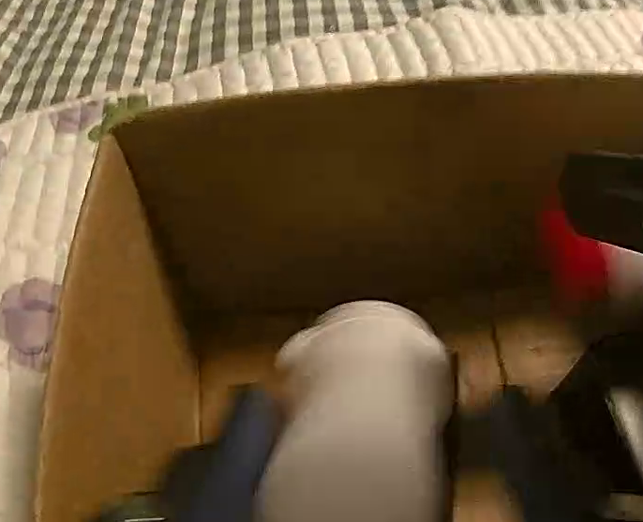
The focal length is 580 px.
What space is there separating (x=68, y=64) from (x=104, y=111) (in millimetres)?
71

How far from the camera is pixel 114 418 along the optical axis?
132mm

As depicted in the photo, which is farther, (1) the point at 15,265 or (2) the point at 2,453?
(1) the point at 15,265

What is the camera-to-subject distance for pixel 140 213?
167 mm

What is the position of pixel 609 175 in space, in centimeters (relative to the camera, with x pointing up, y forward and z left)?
(1.7, 10.4, -5.7)

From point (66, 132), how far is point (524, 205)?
25.9cm

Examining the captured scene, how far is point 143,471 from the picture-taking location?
14.5 centimetres

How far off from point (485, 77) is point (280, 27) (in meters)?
0.238

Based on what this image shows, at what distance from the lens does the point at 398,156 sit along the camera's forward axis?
0.558 feet

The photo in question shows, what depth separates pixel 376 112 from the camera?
157mm

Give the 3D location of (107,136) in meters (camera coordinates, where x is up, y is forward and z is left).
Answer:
(0.033, 0.147, 0.059)

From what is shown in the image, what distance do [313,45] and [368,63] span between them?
3.8cm

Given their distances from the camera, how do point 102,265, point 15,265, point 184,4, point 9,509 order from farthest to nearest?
point 184,4 > point 15,265 > point 9,509 > point 102,265

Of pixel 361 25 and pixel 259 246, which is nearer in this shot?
pixel 259 246

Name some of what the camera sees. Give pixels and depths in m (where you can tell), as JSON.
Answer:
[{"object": "brown cardboard box", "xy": [364, 165], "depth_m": 0.172}, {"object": "white bottle", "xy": [359, 437]}]

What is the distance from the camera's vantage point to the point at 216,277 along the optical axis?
0.208 metres

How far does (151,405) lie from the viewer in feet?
0.529

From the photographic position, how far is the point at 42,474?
94 millimetres
